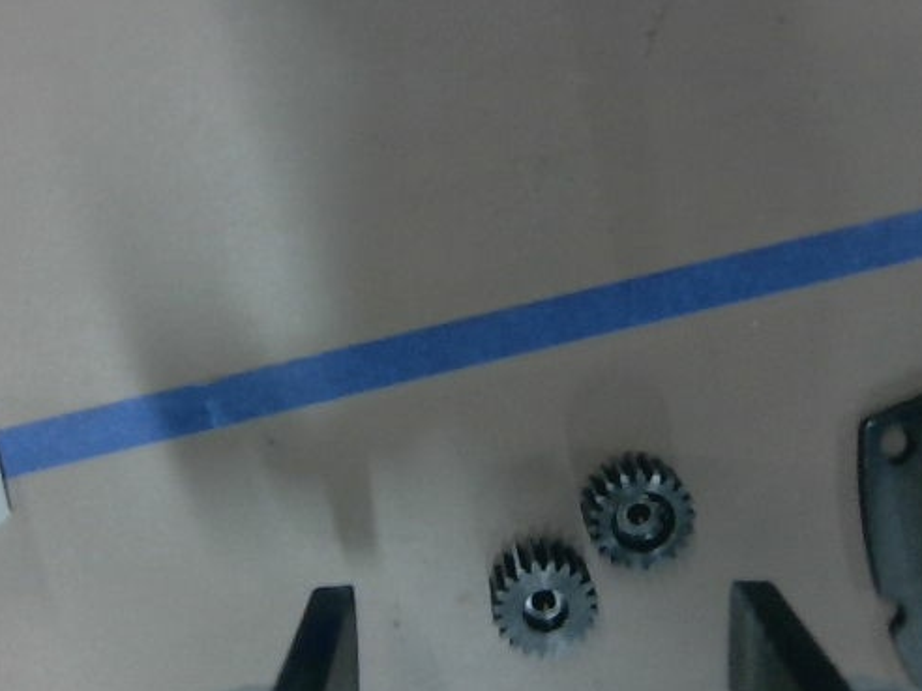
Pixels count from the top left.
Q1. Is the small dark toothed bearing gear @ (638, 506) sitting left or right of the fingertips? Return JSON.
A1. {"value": "right"}

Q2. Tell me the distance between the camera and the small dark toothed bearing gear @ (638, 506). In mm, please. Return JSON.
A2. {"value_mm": 178}

